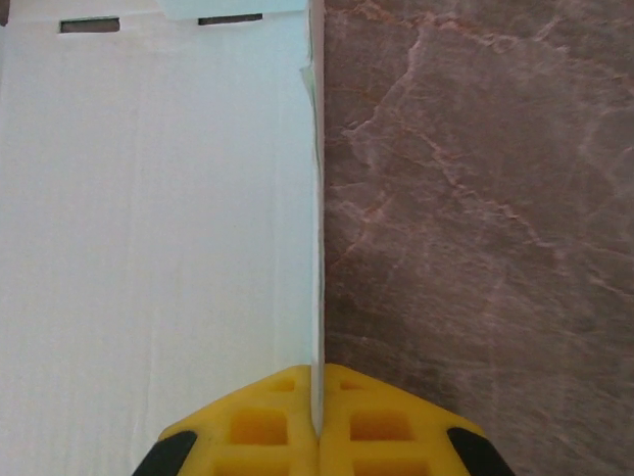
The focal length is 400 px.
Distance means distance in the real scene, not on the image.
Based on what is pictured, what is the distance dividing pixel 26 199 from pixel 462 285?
0.13 m

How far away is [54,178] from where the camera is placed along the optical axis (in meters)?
0.12

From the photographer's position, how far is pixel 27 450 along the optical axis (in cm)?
10.8

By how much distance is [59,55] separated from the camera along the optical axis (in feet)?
0.40

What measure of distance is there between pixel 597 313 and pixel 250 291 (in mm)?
91

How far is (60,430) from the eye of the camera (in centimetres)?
10.7

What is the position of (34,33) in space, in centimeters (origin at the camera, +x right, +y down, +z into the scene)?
(-8.9, -6.5, 12.4)

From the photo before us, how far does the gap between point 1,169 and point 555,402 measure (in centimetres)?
16.9

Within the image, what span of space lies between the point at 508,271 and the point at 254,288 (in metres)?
0.07

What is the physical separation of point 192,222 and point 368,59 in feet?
0.23

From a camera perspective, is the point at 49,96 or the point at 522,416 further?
the point at 49,96

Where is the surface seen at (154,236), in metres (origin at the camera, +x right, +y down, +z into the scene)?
(-0.046, 0.000, 0.113)

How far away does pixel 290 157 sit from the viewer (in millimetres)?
112

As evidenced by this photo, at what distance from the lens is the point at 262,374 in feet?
0.34

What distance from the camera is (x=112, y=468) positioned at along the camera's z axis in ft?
0.34

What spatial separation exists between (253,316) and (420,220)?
5.2 centimetres

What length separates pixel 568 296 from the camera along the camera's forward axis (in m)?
0.10

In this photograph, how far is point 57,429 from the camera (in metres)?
0.11

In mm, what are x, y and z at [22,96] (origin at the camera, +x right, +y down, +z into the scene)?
(-91, -44, 122)
